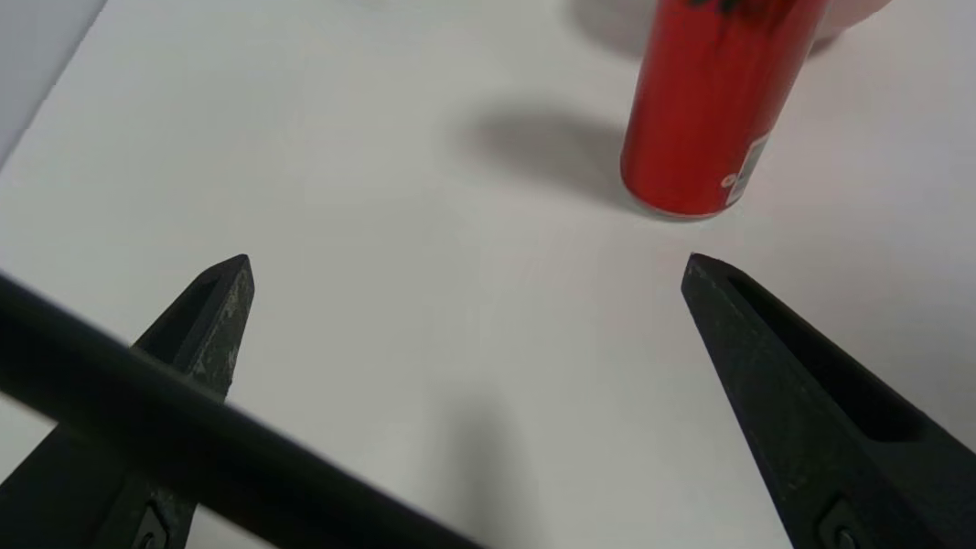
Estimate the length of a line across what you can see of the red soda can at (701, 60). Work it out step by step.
Actual span ≈ 5.7 cm
Opposite edges: (649, 38), (787, 97)
Span in the image = sqrt((787 - 649)^2 + (97 - 38)^2) = 150 px
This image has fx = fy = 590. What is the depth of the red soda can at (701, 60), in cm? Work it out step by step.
Depth = focal length * actual span / span in the image = 590 * 5.7 / 150 = 22.4 cm
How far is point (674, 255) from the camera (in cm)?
25.1
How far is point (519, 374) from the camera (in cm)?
22.3
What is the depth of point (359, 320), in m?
0.25
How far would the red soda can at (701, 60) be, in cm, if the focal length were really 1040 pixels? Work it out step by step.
Depth = focal length * actual span / span in the image = 1040 * 5.7 / 150 = 39.5 cm
